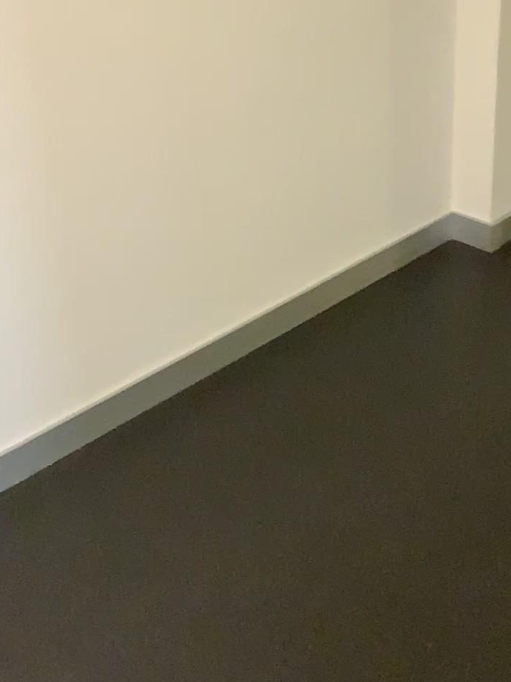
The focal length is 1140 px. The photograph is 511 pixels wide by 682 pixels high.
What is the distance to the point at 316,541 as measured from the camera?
6.95 ft

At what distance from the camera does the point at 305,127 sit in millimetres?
2548

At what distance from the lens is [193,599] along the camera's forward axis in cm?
201

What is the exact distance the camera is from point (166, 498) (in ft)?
7.36

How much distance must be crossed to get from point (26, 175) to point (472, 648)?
1118 millimetres

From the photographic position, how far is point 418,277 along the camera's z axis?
9.61 feet

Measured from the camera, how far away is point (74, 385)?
92.1 inches

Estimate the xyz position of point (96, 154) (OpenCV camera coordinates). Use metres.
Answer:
(-0.30, -0.35, 2.17)

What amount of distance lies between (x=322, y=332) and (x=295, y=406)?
0.31 m

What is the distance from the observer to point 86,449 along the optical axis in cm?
238

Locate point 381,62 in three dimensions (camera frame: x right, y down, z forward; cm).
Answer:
(30, -66, 266)

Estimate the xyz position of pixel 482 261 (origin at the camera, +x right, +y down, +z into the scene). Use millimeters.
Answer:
(598, -207, 2975)

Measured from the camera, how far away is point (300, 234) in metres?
2.67

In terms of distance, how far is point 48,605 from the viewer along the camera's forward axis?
2.02m
